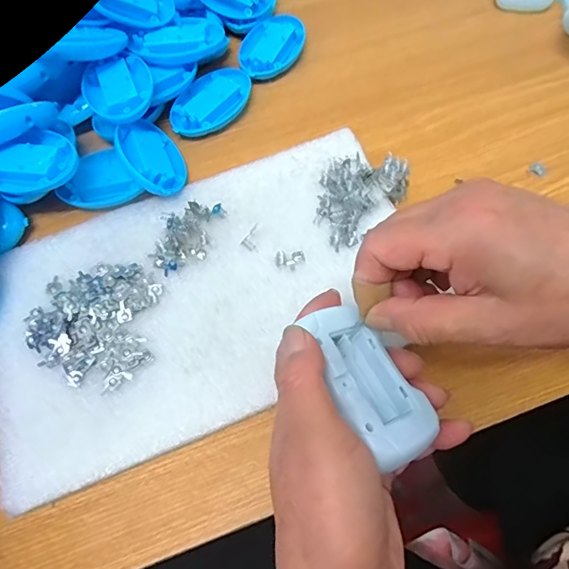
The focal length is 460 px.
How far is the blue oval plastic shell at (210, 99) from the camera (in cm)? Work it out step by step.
Opposite edges: (177, 135), (243, 71)
Physical size ≈ 8.1 cm
Size in the image = √((243 - 177)² + (135 - 71)²) = 92 px
Depth = focal length × physical size / size in the image = 460 × 8.1 / 92 = 40.5 cm
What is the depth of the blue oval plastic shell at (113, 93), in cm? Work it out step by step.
Opposite edges: (81, 89), (153, 89)
Physical size ≈ 5.8 cm
Size in the image = 153 - 81 = 72 px
Depth = focal length × physical size / size in the image = 460 × 5.8 / 72 = 37.1 cm
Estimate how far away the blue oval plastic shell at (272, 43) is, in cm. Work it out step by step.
Opposite edges: (239, 47), (304, 47)
Physical size ≈ 6.1 cm
Size in the image = 304 - 239 = 65 px
Depth = focal length × physical size / size in the image = 460 × 6.1 / 65 = 43.2 cm
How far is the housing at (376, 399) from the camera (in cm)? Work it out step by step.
Opposite edges: (316, 310), (417, 458)
Physical size ≈ 9.3 cm
Size in the image = √((417 - 316)² + (458 - 310)²) = 179 px
Depth = focal length × physical size / size in the image = 460 × 9.3 / 179 = 23.9 cm
